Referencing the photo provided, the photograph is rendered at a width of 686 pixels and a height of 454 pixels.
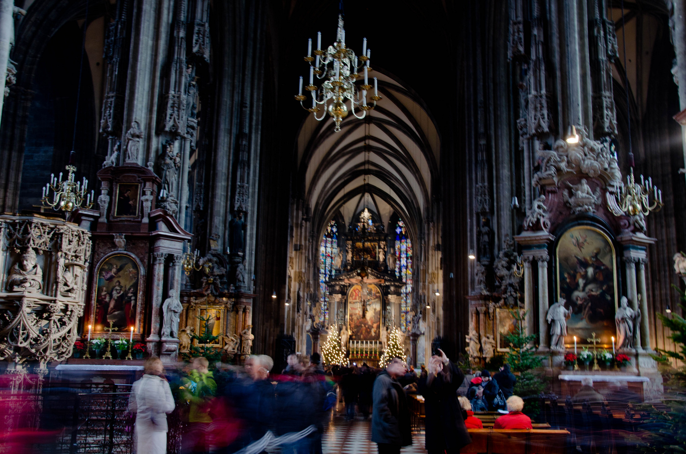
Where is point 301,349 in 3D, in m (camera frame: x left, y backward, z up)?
(2.72, -40.25, -8.06)

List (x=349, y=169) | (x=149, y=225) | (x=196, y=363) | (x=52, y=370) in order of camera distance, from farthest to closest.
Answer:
(x=349, y=169) → (x=149, y=225) → (x=52, y=370) → (x=196, y=363)

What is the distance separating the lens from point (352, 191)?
53.9m

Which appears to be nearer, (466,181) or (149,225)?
(149,225)

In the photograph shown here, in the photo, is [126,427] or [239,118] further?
[239,118]

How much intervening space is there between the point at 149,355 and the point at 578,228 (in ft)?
29.2

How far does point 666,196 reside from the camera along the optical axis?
69.4 feet

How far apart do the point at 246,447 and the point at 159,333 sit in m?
6.55

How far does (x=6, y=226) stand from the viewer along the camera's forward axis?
759cm

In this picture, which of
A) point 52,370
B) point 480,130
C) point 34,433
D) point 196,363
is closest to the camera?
point 34,433

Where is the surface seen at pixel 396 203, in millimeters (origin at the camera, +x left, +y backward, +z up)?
(-4727, -53938, 2095)

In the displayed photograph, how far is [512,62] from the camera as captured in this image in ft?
49.9

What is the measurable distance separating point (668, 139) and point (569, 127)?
11351mm

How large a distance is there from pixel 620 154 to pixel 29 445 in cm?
2249

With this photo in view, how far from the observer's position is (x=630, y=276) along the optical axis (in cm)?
1220

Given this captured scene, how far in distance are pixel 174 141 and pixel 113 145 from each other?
125 centimetres

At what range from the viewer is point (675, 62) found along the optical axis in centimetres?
715

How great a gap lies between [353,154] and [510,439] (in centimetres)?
4038

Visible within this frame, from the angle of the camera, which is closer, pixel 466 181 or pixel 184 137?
pixel 184 137

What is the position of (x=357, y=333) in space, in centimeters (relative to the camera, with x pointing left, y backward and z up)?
(-124, -5388, -942)

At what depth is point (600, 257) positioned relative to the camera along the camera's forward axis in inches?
489

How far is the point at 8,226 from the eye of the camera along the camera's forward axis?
7.61 meters

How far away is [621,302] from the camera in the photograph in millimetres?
11992
